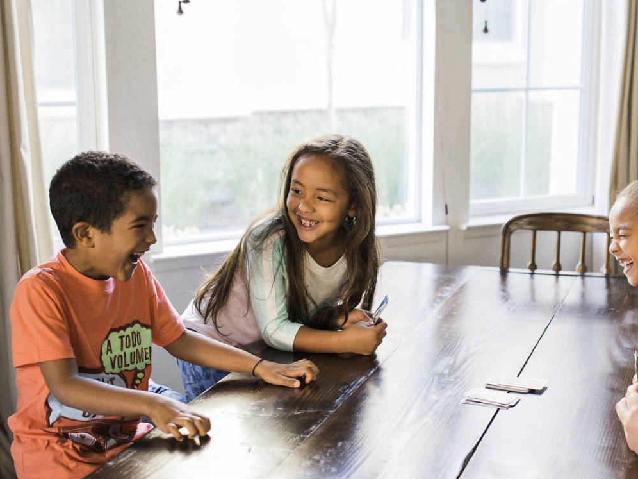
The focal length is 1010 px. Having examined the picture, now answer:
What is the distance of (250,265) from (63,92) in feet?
4.51

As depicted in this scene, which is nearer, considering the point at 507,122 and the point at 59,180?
the point at 59,180

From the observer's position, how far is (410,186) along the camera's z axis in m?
4.18

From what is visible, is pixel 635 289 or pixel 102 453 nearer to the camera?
pixel 102 453

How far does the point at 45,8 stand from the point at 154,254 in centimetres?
88

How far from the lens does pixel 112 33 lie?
11.1ft

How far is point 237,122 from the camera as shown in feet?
12.6

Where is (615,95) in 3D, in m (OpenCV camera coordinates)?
(1.28, -0.62, 4.25)

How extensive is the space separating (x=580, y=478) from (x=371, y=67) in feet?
8.80

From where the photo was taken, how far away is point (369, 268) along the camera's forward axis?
2493 mm

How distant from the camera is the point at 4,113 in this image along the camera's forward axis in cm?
290

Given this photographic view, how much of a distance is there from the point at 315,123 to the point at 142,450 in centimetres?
238

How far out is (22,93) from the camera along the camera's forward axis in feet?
9.79

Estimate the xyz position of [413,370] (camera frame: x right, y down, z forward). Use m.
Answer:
(0.20, 0.28, 2.13)

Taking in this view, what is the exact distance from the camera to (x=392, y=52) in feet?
13.2

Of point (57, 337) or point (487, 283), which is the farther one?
point (487, 283)

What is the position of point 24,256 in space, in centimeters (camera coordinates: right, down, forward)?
(-84, 5, 302)

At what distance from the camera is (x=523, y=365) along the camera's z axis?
214cm

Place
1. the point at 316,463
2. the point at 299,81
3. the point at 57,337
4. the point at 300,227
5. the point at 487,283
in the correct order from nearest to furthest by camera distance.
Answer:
1. the point at 316,463
2. the point at 57,337
3. the point at 300,227
4. the point at 487,283
5. the point at 299,81

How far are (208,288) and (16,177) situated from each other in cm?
83

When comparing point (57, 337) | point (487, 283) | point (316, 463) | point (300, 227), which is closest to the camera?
point (316, 463)

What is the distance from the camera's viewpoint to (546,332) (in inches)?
93.9

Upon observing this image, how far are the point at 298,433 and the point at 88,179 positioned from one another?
0.66 meters
